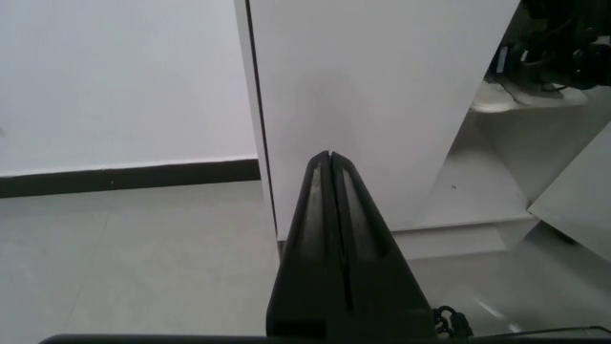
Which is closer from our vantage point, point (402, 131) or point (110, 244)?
point (402, 131)

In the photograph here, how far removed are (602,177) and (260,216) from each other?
0.663 m

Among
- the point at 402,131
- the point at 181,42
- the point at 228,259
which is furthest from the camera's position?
the point at 228,259

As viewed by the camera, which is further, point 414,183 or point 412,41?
point 414,183

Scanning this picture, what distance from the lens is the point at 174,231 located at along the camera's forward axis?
75.0 cm

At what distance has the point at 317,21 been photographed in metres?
0.297

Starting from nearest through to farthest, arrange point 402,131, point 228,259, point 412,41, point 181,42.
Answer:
point 412,41, point 402,131, point 181,42, point 228,259

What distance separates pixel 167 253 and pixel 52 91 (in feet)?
1.362

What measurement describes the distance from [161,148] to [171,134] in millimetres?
54

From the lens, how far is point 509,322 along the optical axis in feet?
2.076

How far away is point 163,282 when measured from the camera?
2.220 ft

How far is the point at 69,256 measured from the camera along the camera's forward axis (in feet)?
2.327

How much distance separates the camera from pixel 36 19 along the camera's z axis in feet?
1.752

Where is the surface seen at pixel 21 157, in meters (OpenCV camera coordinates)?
(-0.671, -0.045, 0.730)

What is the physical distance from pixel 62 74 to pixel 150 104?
0.163 metres

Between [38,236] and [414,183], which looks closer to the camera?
[414,183]

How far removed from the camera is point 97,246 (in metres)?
0.726

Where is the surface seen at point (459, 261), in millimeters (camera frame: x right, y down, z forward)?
(367, 200, 718)

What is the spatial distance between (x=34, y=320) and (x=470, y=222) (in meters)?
0.901

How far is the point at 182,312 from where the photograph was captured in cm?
63.7

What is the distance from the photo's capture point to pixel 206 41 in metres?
0.585

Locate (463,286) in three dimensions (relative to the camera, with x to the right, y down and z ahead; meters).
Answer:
(0.357, 0.246, 0.682)

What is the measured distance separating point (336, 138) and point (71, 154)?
0.690 metres
